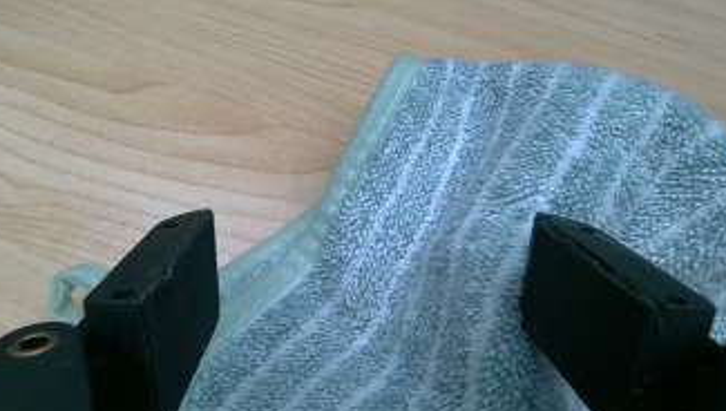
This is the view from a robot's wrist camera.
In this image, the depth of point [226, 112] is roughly 19.0 centimeters.
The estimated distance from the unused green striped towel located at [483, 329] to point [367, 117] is 7.5 centimeters.
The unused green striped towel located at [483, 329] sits 9.5 centimeters from the camera.
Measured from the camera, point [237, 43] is 21.8 centimeters away.
